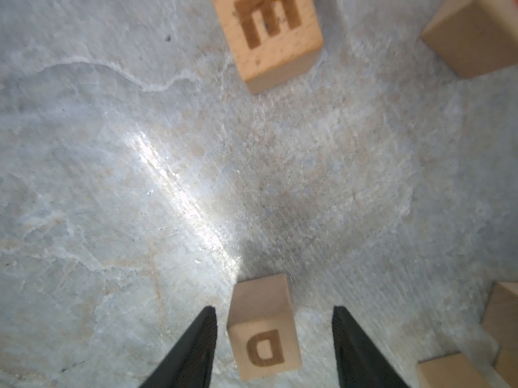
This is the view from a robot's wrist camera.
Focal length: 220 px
<question>Forward distance along the tool axis, fingertips to the light-wood letter block near (446,372) in mm?</question>
<answer>10 millimetres</answer>
<question>How far must the fingertips go to be at the brown-lettered block near (260,319) in mm?</question>
<answer>10 millimetres</answer>
<question>Is the plain wooden cube near (485,35) left or right of the robot hand?</question>
<answer>right</answer>
<question>How far do I shift left or right to line up with the light-wood letter block near (446,372) in mm?</question>
<answer>100 millimetres to the right</answer>
